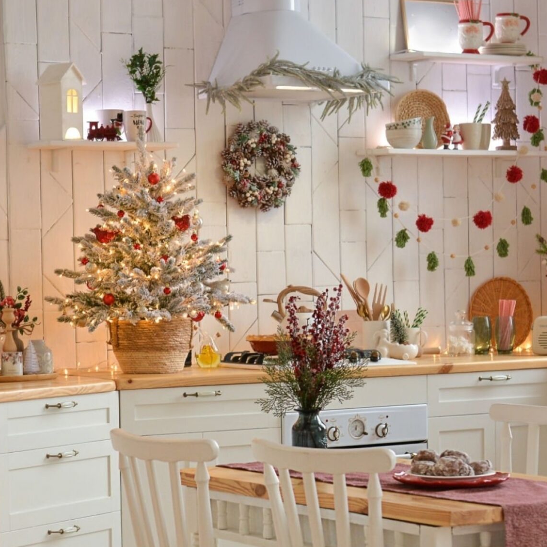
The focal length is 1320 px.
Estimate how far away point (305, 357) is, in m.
3.21
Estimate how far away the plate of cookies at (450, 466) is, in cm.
291.4
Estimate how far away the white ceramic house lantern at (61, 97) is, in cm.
452.7
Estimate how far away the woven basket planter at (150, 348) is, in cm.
437.5
